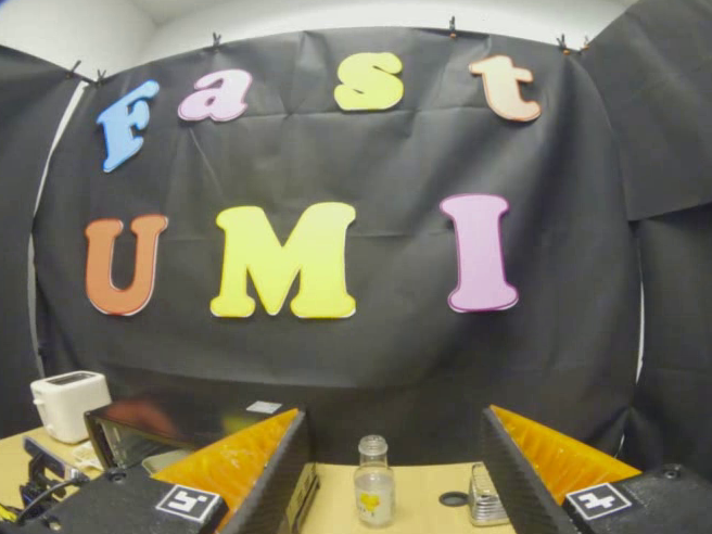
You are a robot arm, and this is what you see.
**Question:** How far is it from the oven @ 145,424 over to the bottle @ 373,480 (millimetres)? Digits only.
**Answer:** 367

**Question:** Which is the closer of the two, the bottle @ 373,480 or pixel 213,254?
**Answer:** bottle @ 373,480

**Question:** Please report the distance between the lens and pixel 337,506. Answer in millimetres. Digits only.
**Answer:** 467

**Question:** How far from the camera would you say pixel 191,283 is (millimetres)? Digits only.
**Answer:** 812

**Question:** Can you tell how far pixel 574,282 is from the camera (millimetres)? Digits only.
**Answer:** 726

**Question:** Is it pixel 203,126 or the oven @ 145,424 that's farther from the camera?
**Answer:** pixel 203,126

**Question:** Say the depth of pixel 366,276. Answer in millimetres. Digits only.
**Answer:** 785

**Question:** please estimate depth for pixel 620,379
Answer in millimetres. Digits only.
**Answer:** 662

